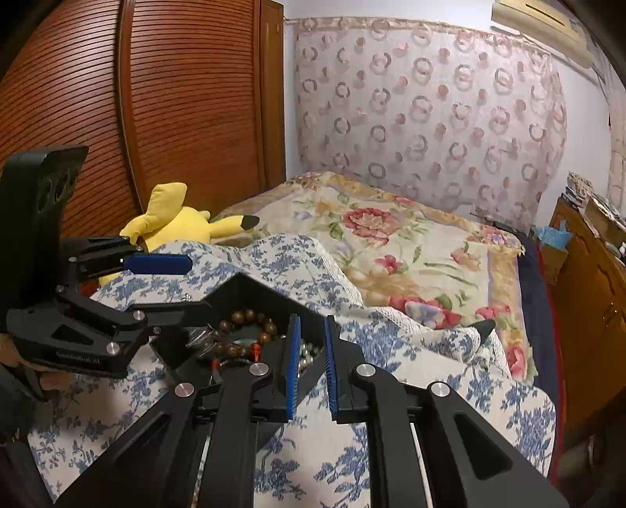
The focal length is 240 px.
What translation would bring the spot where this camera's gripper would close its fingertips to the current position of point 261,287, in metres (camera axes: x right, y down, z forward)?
(-0.052, -0.013, 0.111)

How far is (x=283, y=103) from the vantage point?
1785mm

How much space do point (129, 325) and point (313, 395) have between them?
170mm

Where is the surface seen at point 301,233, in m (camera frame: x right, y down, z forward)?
(-0.038, -0.117, 0.938)

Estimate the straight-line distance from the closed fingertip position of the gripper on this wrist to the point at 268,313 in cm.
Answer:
13.0

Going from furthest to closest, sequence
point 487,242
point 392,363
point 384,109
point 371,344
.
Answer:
point 384,109 → point 487,242 → point 371,344 → point 392,363

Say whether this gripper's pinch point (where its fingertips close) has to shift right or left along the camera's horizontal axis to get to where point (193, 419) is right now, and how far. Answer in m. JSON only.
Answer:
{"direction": "left", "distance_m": 0.037}

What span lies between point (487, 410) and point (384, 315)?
0.421m

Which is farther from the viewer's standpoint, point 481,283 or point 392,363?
point 481,283

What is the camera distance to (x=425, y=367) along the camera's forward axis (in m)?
0.214

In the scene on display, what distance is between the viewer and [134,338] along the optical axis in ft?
0.307

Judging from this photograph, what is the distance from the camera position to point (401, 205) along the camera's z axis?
45.67 inches

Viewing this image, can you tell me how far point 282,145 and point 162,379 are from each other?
7.154 ft

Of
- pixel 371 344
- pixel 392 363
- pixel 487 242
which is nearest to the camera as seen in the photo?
pixel 392 363

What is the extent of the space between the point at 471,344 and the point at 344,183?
3.566ft

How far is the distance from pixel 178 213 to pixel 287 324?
1.894 feet

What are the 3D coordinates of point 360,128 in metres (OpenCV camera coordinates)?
(0.398, -1.113, 1.732)

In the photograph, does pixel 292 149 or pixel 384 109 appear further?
pixel 292 149

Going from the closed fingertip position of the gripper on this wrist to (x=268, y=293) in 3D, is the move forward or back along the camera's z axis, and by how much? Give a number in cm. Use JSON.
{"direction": "forward", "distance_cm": 10.8}

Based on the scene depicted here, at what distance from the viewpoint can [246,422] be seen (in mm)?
54

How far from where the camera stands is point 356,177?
200.3 cm

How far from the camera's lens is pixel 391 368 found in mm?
219

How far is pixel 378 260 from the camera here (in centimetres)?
80.5

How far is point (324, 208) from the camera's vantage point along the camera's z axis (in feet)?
3.671

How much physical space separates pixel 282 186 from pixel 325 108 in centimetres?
107.4

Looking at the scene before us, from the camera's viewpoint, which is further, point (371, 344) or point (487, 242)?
point (487, 242)

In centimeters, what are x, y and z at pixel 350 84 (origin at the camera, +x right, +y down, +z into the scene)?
(31.6, -144.6, 154.0)
